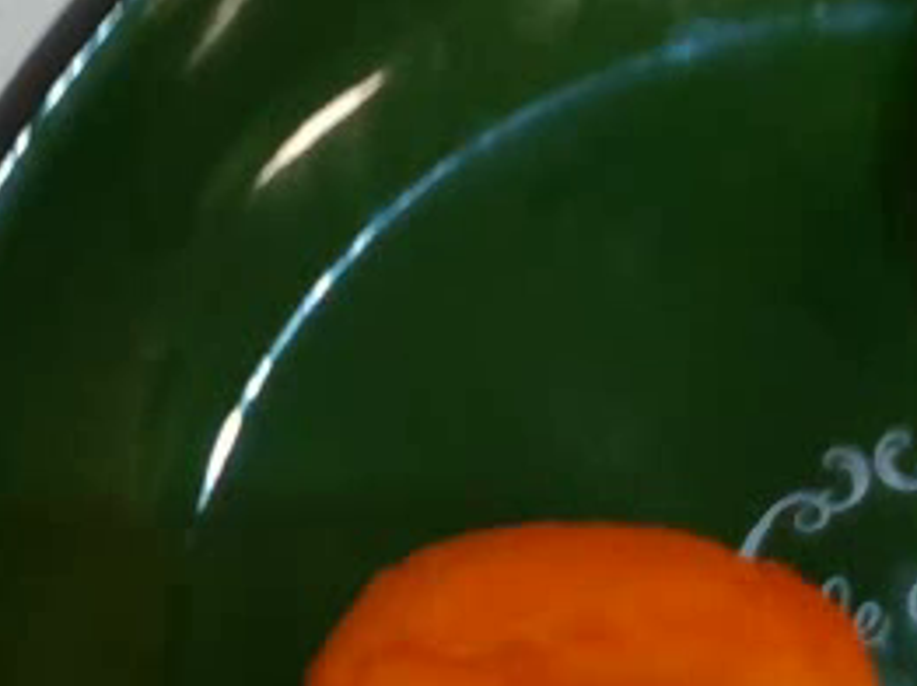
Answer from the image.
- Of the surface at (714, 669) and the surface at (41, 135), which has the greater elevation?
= surface at (714, 669)
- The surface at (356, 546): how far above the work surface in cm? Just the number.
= 0.0
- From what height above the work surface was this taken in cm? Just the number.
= 23.5
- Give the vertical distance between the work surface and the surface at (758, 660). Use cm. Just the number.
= 5.5
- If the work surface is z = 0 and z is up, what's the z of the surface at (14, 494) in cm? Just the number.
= 1.5
